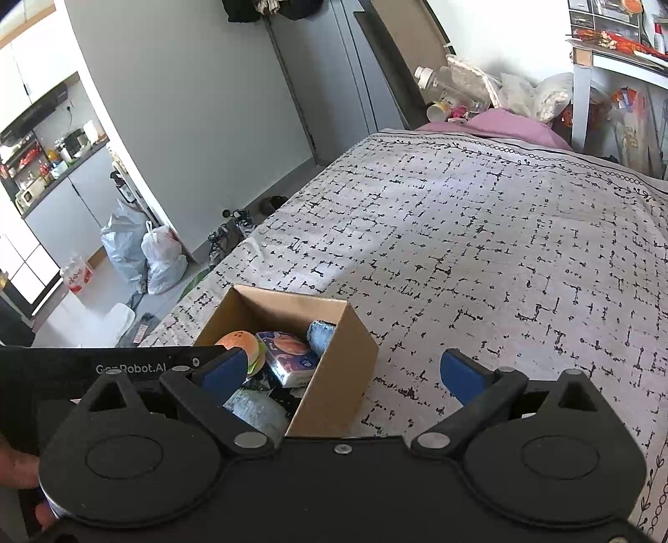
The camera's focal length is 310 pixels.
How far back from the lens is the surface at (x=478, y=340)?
11.3 inches
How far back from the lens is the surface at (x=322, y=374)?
8.7 inches
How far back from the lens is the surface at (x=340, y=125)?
57.9 inches
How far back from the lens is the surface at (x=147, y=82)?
36.1 inches
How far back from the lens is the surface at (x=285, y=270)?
18.5 inches
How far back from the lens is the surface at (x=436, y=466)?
1.9 inches
